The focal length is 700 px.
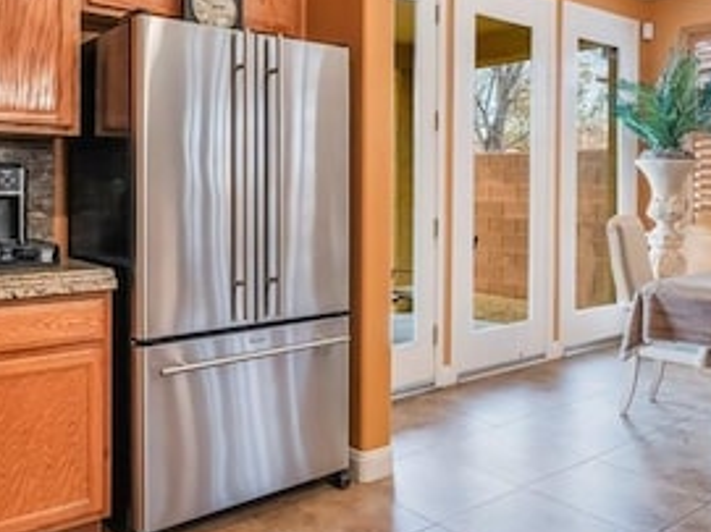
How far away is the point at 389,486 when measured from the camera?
2972 mm

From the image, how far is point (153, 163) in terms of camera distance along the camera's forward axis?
2.22 metres

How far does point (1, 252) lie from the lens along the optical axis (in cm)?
229

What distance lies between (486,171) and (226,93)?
102 inches

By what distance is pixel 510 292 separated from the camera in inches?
193

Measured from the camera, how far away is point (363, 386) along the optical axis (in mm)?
2981

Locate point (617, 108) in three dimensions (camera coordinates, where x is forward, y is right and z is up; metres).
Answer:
(5.33, 1.89, 1.18)

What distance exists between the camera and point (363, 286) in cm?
295

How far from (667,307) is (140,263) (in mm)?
2405

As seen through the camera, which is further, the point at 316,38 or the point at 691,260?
the point at 691,260

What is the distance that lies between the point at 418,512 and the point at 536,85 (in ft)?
10.3

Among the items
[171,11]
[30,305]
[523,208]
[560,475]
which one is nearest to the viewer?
[30,305]

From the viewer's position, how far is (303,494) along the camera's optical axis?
9.35 ft

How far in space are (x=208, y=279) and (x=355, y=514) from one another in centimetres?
105

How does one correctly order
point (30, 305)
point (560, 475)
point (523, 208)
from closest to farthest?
point (30, 305), point (560, 475), point (523, 208)

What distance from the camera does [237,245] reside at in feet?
8.11

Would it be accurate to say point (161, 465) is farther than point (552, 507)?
No

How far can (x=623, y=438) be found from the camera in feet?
11.8

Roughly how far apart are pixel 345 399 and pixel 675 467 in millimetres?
1473

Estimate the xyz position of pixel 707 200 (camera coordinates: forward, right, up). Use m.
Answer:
(5.44, 2.53, 0.51)

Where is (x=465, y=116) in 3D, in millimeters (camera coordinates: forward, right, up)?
(4324, 647, 926)

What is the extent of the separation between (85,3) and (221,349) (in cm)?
134
